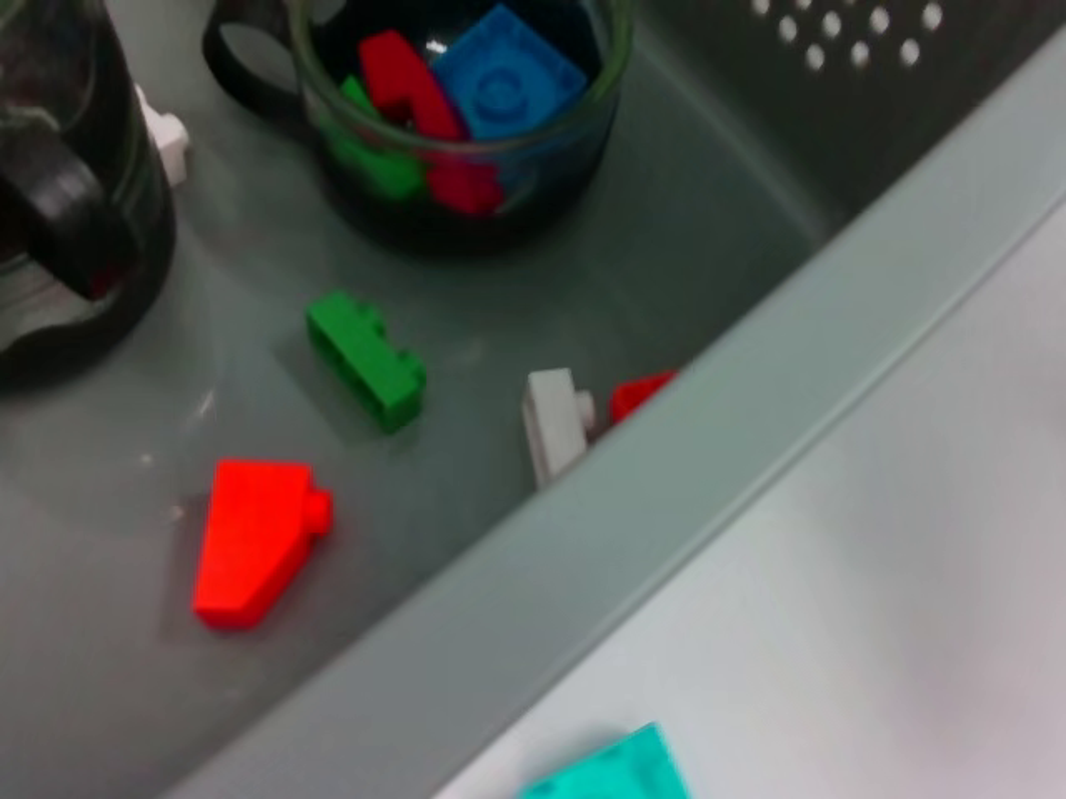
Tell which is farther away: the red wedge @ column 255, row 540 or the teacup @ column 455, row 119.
the teacup
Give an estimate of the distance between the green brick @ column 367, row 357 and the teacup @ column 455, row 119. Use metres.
0.058 metres
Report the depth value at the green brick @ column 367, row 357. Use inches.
8.4 inches
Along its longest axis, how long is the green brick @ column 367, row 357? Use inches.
1.3 inches
